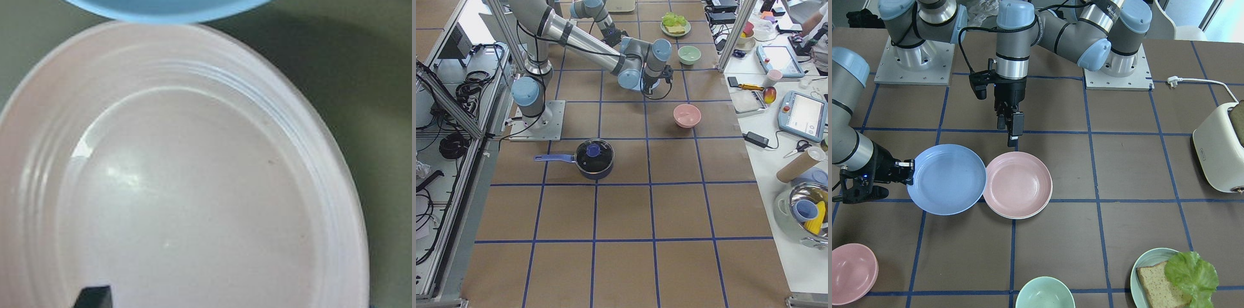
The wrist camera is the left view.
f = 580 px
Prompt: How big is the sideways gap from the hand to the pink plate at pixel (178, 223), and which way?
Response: left: 0.045 m

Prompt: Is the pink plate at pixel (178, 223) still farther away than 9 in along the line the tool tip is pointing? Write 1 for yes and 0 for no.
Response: 0

